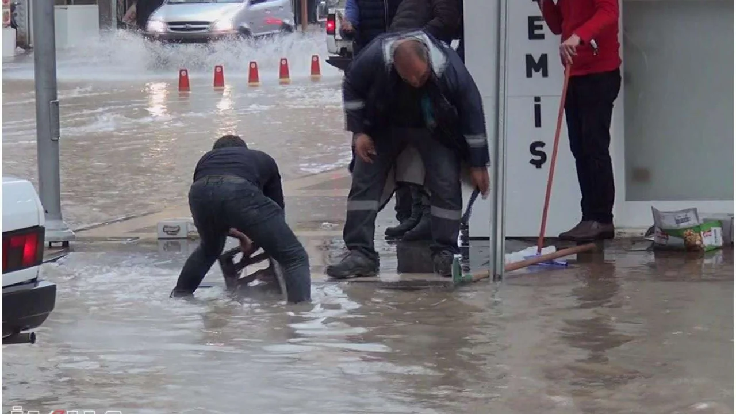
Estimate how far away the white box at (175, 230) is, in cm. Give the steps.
Edges: (157, 230), (197, 229)
Actual size ≈ 26.9 cm
Apparent size = √((197 − 157)² + (230 − 229)²) = 40 px
Focal length ≈ 2460 px
Distance = focal length × actual size ÷ apparent size = 2460 × 26.9 ÷ 40 = 1654.3 cm
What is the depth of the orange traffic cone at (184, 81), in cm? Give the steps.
Edges: (184, 68), (184, 91)
Actual size ≈ 38.4 cm
Apparent size = 91 − 68 = 23 px
Distance = focal length × actual size ÷ apparent size = 2460 × 38.4 ÷ 23 = 4107.1 cm
